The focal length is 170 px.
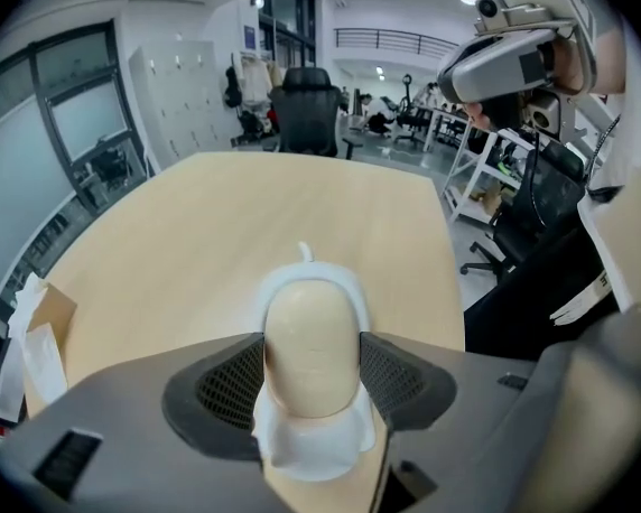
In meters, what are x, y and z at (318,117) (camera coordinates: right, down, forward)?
(-0.005, -1.036, 1.035)

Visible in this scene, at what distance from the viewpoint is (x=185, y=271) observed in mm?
200

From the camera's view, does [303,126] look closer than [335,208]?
No

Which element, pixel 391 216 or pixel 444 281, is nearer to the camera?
pixel 444 281

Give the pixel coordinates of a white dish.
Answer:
[309, 451]

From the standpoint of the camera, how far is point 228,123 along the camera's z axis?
6.609ft

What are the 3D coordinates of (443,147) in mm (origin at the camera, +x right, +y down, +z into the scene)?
(2825, -2469, 2966)

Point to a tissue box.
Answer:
[37,336]

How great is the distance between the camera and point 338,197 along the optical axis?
329 millimetres

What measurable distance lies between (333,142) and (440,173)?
5.767 feet

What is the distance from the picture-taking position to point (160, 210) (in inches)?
12.07

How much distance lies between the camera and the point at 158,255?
0.216 meters

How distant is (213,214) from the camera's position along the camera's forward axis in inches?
11.29

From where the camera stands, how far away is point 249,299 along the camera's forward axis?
0.596 ft

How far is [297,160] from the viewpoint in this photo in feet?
1.549

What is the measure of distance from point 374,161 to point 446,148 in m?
2.744

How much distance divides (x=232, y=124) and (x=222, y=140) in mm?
750

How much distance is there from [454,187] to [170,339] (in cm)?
257.4
